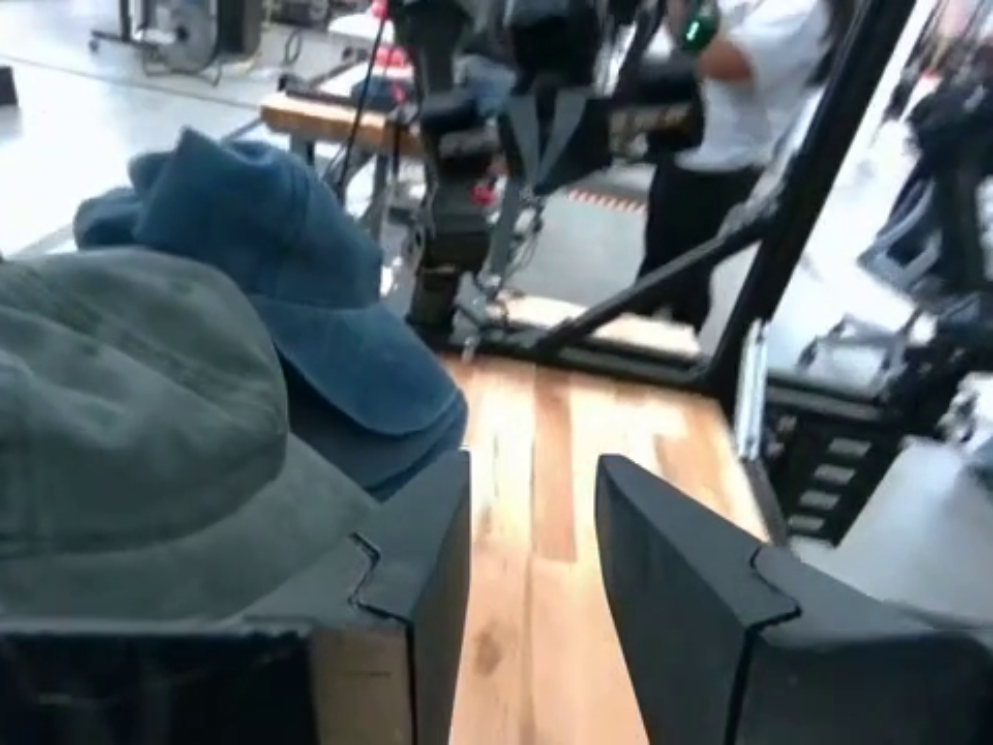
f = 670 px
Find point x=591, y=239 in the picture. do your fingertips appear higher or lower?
In the picture, the fingertips appear lower than point x=591, y=239.
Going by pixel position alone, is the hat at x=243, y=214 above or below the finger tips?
The hat at x=243, y=214 appears above the finger tips in the photo.
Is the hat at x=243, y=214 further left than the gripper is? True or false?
True
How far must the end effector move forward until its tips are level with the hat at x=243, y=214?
203 mm from the fingertips.
